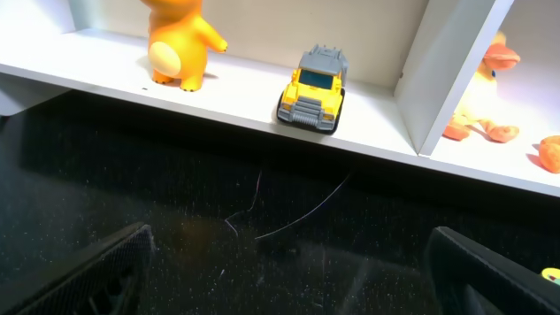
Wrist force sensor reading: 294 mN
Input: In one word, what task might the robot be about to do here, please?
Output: Grasping
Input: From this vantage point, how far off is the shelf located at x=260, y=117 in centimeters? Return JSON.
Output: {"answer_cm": 30.0}
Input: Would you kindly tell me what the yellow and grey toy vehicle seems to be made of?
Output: Probably plastic
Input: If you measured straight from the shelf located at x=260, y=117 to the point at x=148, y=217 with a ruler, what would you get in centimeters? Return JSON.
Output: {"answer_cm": 15.8}
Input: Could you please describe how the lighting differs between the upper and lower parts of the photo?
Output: The upper part is brightly lit, while the lower part is much darker.
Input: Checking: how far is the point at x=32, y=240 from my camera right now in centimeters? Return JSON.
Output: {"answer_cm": 25.3}
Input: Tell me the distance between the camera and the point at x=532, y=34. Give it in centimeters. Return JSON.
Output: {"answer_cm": 34.4}
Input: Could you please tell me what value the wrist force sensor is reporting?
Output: The wrist force sensor is reporting 294 mN.
